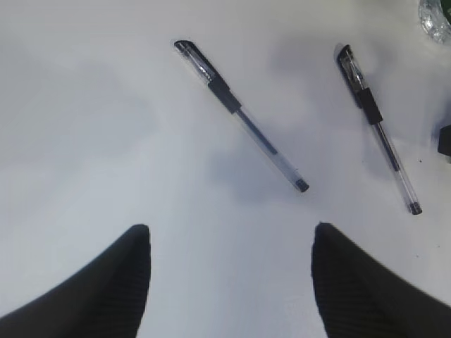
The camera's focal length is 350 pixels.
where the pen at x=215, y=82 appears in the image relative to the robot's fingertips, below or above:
above
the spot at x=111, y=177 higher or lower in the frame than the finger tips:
higher
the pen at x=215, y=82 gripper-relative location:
left by 1.1 cm, then up by 3.1 cm, then forward by 16.5 cm
